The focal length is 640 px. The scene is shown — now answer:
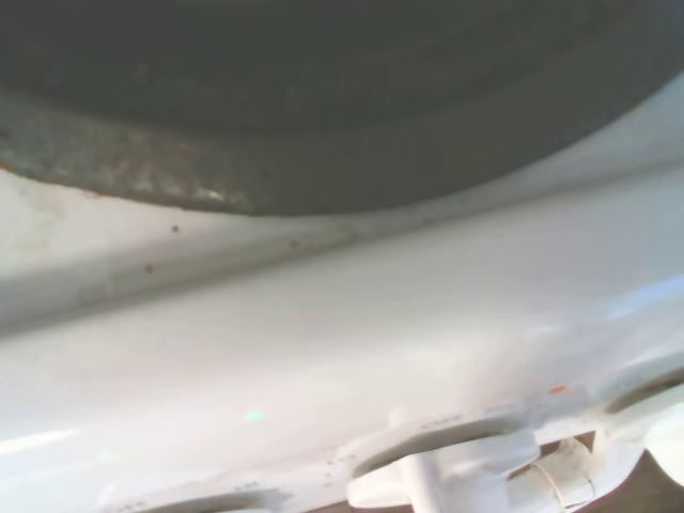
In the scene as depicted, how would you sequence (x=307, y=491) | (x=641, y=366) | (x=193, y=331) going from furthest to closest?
1. (x=307, y=491)
2. (x=641, y=366)
3. (x=193, y=331)

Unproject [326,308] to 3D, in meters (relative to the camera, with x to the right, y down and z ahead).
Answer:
(-0.004, 0.008, 0.108)

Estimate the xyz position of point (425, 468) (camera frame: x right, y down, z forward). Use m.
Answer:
(0.017, 0.046, 0.142)

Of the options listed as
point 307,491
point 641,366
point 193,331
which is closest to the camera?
point 193,331

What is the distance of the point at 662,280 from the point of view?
0.114m

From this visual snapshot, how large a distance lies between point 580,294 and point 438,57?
0.050 m

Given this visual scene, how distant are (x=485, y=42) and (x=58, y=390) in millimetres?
95

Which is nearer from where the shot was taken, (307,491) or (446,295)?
(446,295)

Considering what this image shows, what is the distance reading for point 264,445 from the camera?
0.390ft

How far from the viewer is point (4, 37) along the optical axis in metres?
0.111

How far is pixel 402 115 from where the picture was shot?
0.115 meters

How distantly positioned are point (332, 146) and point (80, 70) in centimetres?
4.6

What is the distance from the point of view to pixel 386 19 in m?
0.120

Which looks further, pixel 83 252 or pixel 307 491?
pixel 307 491

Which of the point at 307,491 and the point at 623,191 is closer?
the point at 623,191

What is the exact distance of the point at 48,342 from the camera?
0.104 meters

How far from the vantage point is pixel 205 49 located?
4.63 inches

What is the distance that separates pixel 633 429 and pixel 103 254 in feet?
0.450

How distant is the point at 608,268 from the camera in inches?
4.43

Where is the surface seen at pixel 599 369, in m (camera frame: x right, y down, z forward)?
(0.051, 0.022, 0.133)

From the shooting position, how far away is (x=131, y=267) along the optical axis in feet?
0.378

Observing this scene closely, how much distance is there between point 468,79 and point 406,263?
3.6 centimetres

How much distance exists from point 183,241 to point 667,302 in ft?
0.290
